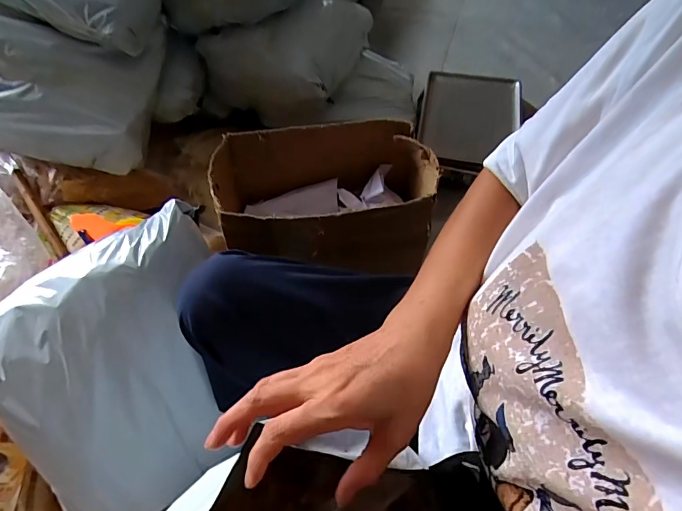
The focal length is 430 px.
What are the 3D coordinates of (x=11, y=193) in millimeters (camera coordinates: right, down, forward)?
(-661, -124, 824)

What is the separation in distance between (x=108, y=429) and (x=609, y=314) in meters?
0.616

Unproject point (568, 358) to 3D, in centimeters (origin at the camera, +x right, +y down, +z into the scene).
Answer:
(11.8, 5.4, 23.0)

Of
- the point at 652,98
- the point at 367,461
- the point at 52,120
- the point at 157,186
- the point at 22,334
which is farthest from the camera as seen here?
the point at 157,186

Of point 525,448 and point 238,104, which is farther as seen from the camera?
point 238,104

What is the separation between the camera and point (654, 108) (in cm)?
22.7

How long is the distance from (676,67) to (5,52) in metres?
0.992

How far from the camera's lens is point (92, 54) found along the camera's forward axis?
811mm

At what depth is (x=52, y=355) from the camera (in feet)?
1.797

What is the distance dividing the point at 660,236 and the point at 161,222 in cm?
56.8

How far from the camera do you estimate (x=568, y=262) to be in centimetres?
24.0

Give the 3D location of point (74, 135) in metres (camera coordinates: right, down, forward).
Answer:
(-0.533, -0.242, 0.827)

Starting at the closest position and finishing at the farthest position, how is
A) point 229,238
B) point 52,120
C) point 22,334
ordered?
1. point 22,334
2. point 229,238
3. point 52,120

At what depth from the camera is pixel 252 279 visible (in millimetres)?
445

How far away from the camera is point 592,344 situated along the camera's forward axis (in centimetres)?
21.5

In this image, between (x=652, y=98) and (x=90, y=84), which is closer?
(x=652, y=98)

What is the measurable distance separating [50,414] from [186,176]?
58.3cm

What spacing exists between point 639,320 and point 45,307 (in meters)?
0.635

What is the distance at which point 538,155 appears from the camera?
1.062 ft

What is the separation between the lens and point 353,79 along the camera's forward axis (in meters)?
1.045

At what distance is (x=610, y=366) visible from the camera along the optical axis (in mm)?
204

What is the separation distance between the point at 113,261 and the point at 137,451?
26.8cm

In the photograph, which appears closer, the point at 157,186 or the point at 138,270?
the point at 138,270
